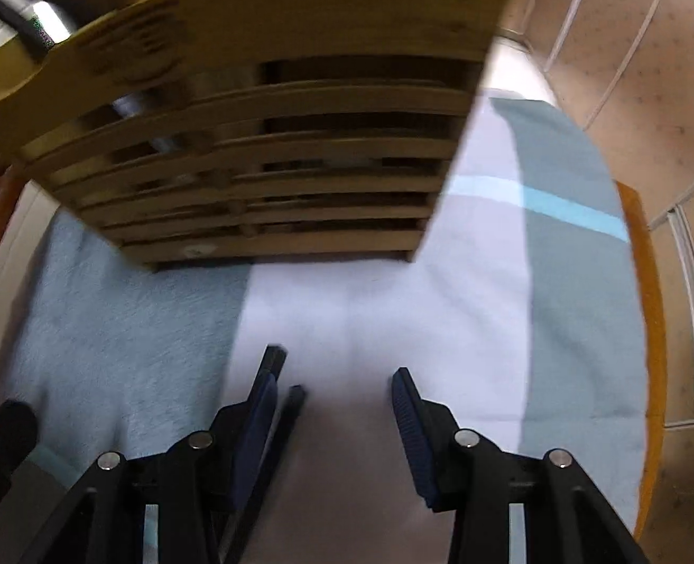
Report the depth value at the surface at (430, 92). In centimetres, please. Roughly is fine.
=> 7cm.
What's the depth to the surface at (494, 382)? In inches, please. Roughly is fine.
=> 5in.
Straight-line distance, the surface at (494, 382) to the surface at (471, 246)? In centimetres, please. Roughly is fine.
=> 7cm.
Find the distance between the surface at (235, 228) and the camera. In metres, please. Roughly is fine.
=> 0.13m.
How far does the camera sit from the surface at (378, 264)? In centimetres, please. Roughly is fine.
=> 16cm.
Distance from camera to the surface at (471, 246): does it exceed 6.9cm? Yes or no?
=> Yes.
